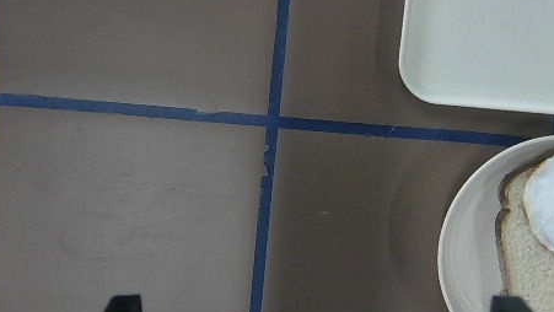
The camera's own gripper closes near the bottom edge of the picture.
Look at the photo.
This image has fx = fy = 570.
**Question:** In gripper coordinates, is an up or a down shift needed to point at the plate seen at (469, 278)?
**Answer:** Down

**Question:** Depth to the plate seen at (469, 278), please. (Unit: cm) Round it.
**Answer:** 48 centimetres

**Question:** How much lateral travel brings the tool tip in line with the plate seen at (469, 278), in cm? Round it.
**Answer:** Right: 16 centimetres

